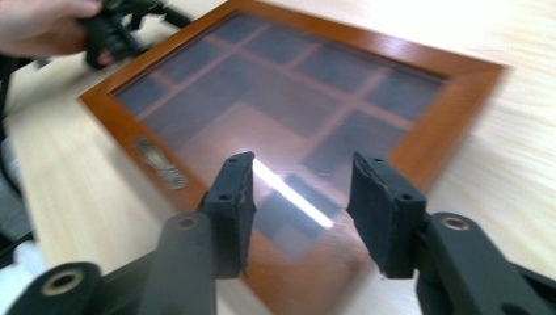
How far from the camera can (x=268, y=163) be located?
0.193 meters

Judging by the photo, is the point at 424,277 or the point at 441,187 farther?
the point at 441,187

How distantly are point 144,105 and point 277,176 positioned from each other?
0.470 feet

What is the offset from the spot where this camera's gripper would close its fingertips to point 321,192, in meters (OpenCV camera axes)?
(0.018, 0.014, 0.058)

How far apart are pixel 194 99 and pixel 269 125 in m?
0.077

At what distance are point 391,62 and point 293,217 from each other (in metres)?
0.149

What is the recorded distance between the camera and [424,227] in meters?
0.074

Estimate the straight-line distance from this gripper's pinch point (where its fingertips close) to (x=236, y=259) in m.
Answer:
0.046

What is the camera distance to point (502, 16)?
0.983ft

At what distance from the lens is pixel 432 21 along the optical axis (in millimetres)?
315

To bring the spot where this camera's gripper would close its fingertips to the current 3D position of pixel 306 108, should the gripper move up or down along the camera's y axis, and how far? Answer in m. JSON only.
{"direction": "up", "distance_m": 0.044}

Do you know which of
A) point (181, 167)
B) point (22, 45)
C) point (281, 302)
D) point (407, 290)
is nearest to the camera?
point (281, 302)

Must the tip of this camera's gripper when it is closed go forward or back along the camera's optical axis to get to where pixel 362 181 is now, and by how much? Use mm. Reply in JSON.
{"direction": "back", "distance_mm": 22}

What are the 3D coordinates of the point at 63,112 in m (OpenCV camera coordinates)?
(-0.263, -0.055, 0.347)

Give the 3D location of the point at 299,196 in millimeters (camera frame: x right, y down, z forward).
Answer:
(13, 23, 172)

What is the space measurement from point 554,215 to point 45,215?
391 millimetres

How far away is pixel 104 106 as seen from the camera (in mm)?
249

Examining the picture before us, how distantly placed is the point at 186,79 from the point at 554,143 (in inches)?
11.66

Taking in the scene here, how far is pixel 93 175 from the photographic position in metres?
0.273

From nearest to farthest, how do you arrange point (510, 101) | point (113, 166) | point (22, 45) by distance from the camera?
point (510, 101) < point (113, 166) < point (22, 45)

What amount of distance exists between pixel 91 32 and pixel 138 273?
13.36 inches

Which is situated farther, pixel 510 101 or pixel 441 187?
pixel 510 101

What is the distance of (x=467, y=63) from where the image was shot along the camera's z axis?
0.668 feet

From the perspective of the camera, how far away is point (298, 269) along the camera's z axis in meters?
0.129

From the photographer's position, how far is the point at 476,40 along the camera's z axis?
285mm

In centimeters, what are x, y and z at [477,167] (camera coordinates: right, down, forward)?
(14.6, 0.7, 20.6)
